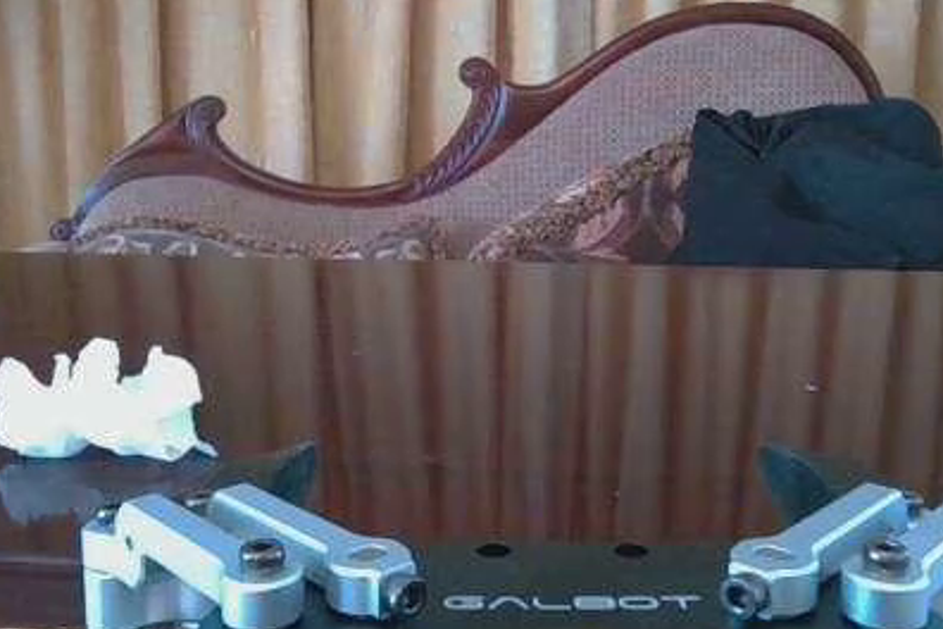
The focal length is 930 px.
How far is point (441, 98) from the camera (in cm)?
236.2
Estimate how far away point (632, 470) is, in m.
0.35
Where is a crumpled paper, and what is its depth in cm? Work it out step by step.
Location: (94, 406)
Edges: (99, 445), (101, 338)
Span in pixels = sqrt((101 - 99)**2 + (445 - 338)**2) = 107 px
Physical span ~ 4.4 cm
Distance from the camera = focal length * physical span / span in pixels = 930 * 4.4 / 107 = 38.2 cm
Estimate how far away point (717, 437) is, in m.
0.38
